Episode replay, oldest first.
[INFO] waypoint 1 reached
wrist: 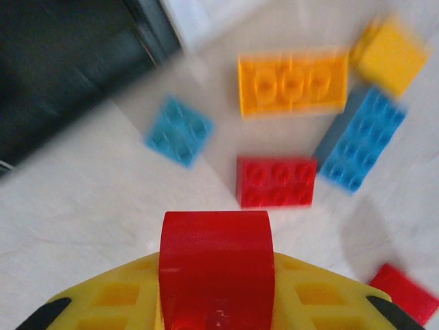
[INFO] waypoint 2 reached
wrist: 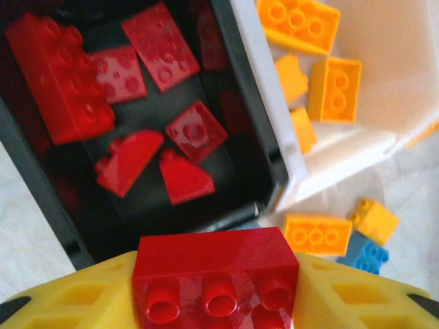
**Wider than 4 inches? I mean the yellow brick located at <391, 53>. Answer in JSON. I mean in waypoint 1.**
{"estimate": false}

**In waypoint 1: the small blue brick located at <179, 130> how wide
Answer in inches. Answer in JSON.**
{"estimate_in": 1.2}

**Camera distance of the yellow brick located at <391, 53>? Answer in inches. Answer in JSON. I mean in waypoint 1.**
{"estimate_in": 6.4}

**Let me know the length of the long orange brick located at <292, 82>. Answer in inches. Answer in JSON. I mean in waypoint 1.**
{"estimate_in": 2.5}

